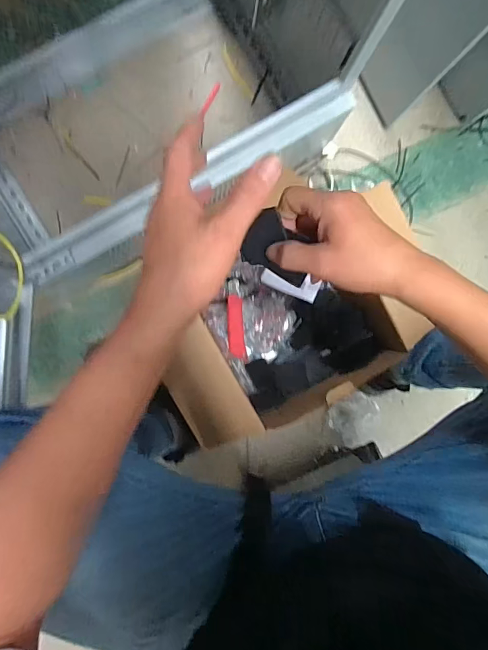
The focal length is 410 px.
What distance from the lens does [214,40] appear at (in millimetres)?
826

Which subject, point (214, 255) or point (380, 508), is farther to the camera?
point (380, 508)

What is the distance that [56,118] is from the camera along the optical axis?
2.605ft

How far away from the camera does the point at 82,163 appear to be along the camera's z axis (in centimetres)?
80.4

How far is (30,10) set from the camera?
0.802 metres

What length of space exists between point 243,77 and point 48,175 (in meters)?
0.430

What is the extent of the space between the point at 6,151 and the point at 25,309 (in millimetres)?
391

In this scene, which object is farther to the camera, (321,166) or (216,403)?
(321,166)

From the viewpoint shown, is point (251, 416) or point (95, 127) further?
point (95, 127)

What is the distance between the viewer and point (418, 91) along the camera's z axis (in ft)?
2.427

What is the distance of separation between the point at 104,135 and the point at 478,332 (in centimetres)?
75.0

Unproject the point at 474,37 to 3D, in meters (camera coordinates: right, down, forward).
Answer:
(0.335, -0.419, 0.612)

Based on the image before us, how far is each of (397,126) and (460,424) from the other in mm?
643

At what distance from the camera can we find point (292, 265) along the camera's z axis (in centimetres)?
37.3

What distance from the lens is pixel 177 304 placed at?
276mm

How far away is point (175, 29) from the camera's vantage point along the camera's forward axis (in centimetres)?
78.6

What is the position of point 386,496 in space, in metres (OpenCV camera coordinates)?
(0.167, 0.201, 0.485)

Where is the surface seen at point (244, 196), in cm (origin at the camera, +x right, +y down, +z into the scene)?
(0.1, -8.9, 28.7)

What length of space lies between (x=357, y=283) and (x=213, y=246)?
14.0cm

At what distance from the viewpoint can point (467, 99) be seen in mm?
824

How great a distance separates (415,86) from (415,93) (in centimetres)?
1.2

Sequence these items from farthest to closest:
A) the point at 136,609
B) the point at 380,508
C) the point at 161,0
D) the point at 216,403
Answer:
the point at 161,0
the point at 216,403
the point at 380,508
the point at 136,609

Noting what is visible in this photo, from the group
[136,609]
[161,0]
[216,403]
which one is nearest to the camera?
[136,609]
